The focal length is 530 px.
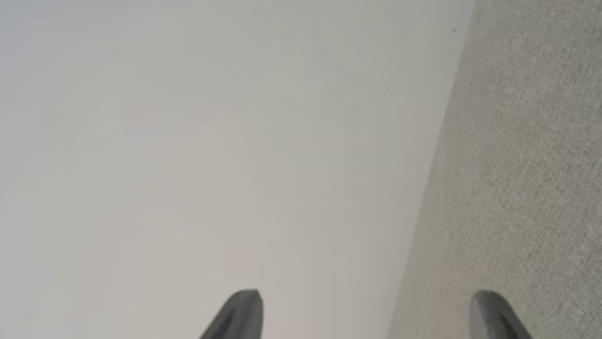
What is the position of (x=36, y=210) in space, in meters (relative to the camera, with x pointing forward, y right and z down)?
(0.671, -0.316, 0.051)

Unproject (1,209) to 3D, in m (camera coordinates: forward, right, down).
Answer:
(0.670, -0.356, 0.050)

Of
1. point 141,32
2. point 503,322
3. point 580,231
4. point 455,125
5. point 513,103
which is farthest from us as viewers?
point 141,32

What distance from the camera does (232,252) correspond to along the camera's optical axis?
694mm

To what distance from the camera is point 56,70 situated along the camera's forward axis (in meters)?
0.619

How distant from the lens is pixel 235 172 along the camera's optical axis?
0.657 metres

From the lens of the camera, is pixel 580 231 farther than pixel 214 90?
No

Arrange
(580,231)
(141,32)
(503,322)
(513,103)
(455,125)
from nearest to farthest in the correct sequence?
(503,322) → (580,231) → (513,103) → (455,125) → (141,32)

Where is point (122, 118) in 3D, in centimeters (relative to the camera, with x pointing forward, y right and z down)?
(63.6, -19.9, -5.5)

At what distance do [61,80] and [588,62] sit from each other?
1.836 feet

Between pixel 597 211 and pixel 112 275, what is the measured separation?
2.091ft

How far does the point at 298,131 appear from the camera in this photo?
638 mm

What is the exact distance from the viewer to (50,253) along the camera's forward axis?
2.263ft

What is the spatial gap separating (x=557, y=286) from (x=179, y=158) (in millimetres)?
517

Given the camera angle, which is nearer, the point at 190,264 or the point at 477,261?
the point at 477,261

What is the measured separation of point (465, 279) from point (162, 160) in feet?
1.472

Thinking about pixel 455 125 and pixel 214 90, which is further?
pixel 214 90

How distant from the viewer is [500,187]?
26.9 centimetres

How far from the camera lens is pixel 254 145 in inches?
25.43

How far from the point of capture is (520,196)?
0.245m

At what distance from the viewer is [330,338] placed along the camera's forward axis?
0.744 metres

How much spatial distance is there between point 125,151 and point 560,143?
0.533 meters

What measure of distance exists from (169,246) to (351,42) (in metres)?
0.337
